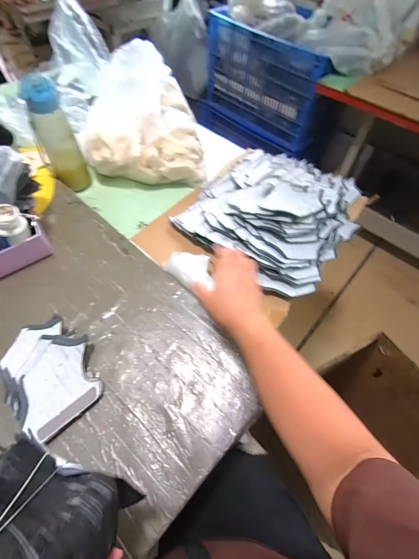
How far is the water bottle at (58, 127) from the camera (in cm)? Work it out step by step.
Edge pixels: (30, 76), (76, 192)
Real span ≈ 27.9 cm
Apparent span = √((76 − 30)² + (192 − 76)²) = 125 px
Focal length ≈ 280 px
Distance = focal length × real span ÷ apparent span = 280 × 27.9 ÷ 125 = 62.5 cm
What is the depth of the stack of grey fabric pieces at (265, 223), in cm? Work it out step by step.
Edge pixels: (216, 178), (333, 259)
Real span ≈ 32.7 cm
Apparent span = √((333 − 216)² + (259 − 178)²) = 142 px
Distance = focal length × real span ÷ apparent span = 280 × 32.7 ÷ 142 = 64.5 cm
